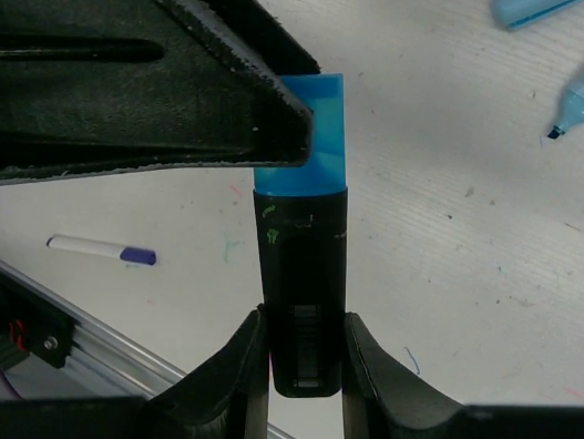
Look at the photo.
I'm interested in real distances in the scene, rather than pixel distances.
1. For the log: distance between pixel (396, 379) and pixel (566, 34)? Tell me briefly.
About 9.2 inches apart.
2. From this vantage point, how far off is pixel (127, 343)? Tell me briefly.
Approximately 17.2 inches.
3. depth from camera for pixel (522, 92)
Answer in a sentence.
Pixel (522, 92) sits about 9.6 inches away.
4. what depth is pixel (529, 18) at
Tell me briefly.
Estimated at 8.7 inches.
